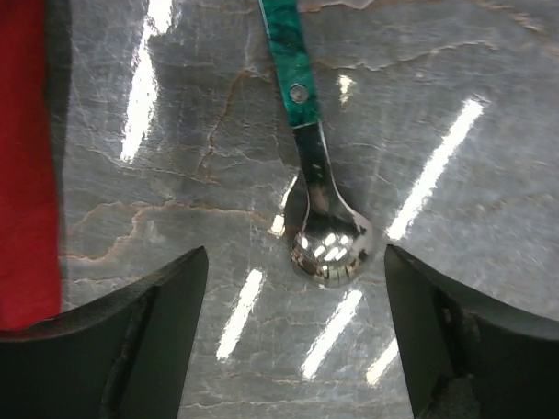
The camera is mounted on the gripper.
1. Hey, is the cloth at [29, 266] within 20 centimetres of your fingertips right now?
yes
